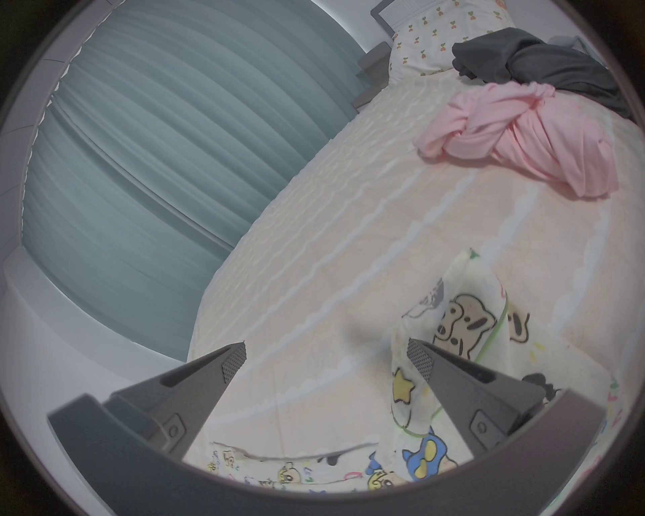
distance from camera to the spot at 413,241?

17.4 cm.

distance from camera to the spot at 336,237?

28.1 cm.

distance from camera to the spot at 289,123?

86.9 cm.

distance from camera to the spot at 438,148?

17.2 cm.

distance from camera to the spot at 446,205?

16.2 cm.

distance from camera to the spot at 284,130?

87.9 cm.

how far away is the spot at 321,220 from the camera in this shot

The depth is 34.6 cm.

